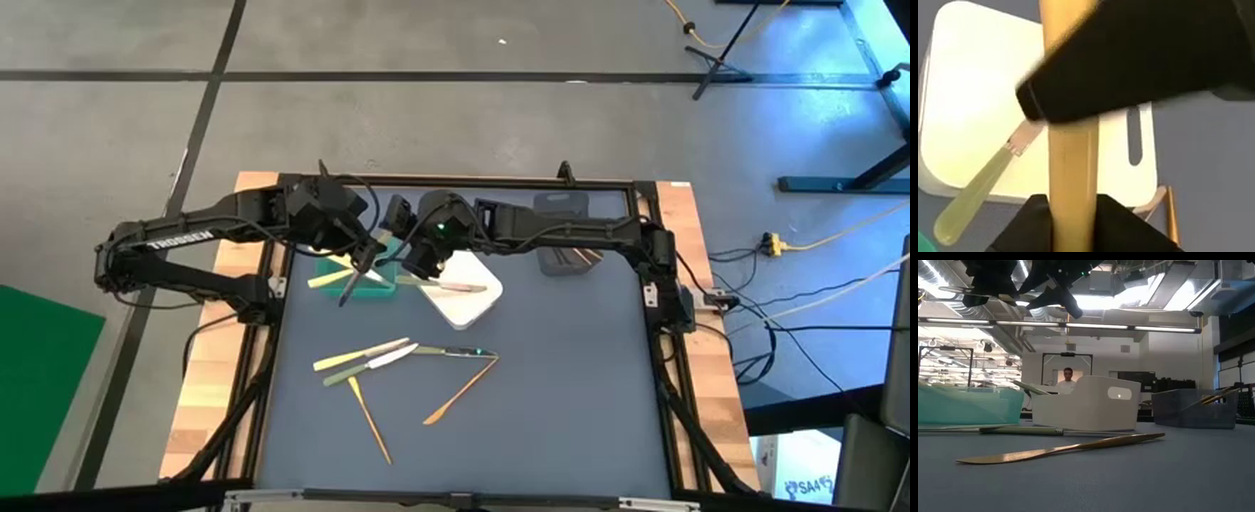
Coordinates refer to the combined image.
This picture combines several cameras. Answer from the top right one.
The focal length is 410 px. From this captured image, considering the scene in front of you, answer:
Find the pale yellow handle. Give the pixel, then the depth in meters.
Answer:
[1066,182], 0.087 meters

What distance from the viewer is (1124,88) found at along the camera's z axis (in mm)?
71

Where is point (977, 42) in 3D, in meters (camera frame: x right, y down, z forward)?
(-0.080, -0.061, 0.292)

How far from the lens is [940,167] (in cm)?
24.9

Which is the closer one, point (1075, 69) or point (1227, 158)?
point (1075, 69)

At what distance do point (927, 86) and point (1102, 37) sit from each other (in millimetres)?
221

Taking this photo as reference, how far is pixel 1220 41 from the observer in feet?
0.222

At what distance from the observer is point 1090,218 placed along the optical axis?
9.2cm

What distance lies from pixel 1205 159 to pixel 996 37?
0.315m

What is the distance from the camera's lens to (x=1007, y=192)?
296 mm

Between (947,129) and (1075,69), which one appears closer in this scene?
(1075,69)

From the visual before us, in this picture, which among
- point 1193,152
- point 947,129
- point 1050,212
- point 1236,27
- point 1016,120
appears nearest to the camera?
point 1236,27

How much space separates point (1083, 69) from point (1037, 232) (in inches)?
1.31

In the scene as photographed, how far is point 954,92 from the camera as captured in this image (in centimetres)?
27.0

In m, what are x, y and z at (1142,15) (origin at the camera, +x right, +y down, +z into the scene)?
(0.009, -0.018, 0.068)

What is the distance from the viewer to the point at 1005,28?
1.013 feet

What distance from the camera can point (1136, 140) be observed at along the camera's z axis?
0.387 m

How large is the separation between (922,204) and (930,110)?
9.7 centimetres

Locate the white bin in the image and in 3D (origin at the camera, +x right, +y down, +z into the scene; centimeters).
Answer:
(987, 86), at (-7.1, -2.9, 28.9)
